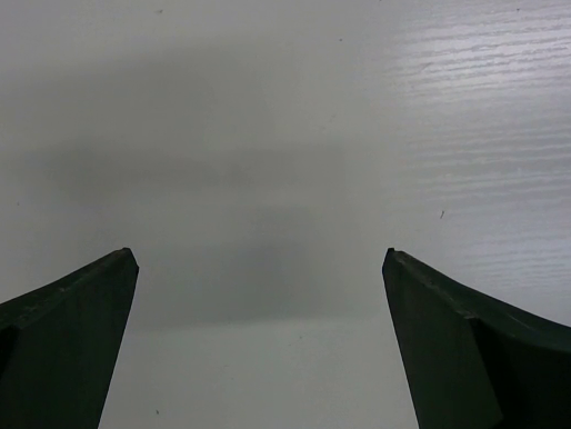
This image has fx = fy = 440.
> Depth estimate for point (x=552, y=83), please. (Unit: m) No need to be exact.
0.19 m
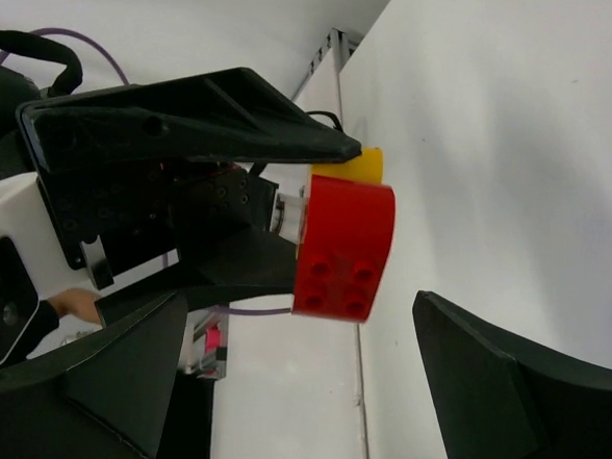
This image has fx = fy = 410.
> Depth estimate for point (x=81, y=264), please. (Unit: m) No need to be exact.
0.19 m
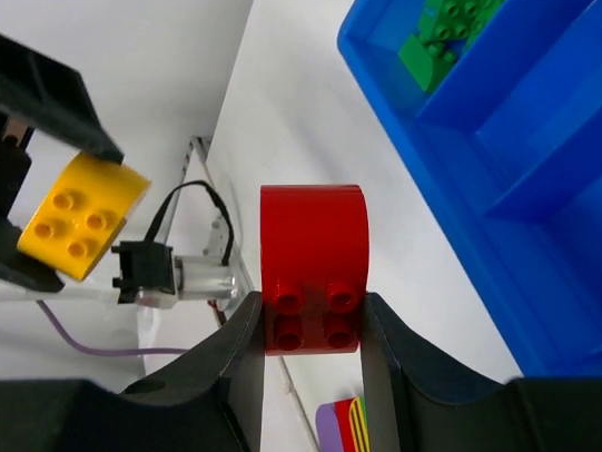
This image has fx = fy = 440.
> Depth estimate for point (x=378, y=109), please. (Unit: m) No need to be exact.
0.27 m
